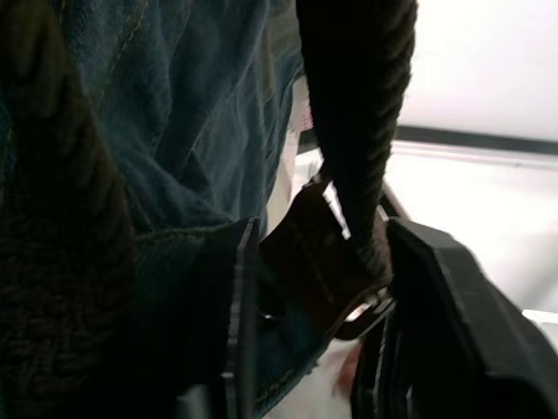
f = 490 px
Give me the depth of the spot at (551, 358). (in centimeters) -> About 6.4 cm
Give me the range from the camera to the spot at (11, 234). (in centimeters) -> About 6.2 cm
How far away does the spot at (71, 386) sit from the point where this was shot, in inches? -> About 2.5 in
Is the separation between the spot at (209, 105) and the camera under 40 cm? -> Yes
